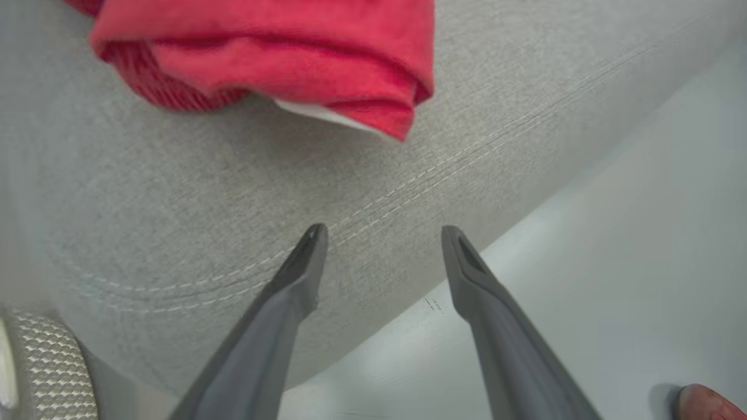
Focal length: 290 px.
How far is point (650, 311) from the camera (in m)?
0.44
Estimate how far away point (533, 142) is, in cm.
18.9
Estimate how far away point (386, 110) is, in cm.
9.0
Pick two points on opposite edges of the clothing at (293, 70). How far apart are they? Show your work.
Actual size ≈ 10.5 cm
Endpoints: (117, 70), (432, 70)
Apparent size = 432 − 117 = 315 px
